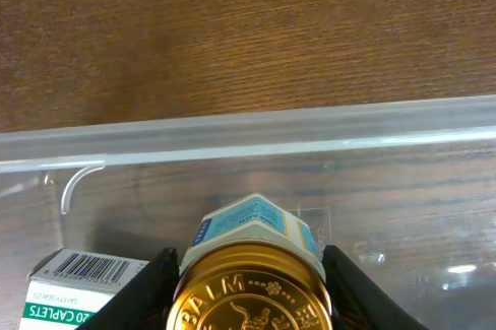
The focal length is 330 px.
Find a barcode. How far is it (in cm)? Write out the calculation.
Pixel: (88, 268)
Edges: (61, 264), (123, 272)
Apparent span = √((123 - 61)² + (272 - 264)²) = 63 px
Real span ≈ 2.5 cm
Depth = focal length · real span / apparent span = 330 · 2.5 / 63 = 13.1 cm
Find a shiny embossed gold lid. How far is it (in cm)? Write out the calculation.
Pixel: (251, 288)
Edges: (179, 286), (323, 286)
Apparent span = 323 - 179 = 144 px
Real span ≈ 3.3 cm
Depth = focal length · real span / apparent span = 330 · 3.3 / 144 = 7.6 cm
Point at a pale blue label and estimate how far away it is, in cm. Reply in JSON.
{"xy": [256, 209], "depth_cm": 10.7}
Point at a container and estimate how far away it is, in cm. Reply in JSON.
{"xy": [428, 183], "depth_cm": 14.6}
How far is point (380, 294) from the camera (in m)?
0.07
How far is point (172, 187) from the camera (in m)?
0.15
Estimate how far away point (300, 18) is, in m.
0.14
